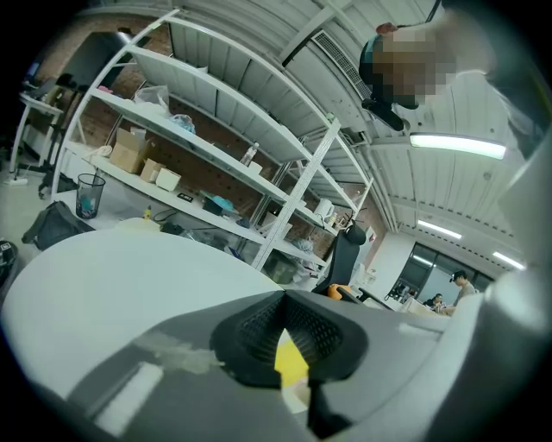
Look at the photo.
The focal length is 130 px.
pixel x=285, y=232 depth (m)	1.50
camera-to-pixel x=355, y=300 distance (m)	0.63
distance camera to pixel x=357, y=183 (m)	1.68
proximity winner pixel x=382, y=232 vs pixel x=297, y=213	pixel x=297, y=213
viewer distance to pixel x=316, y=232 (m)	2.21
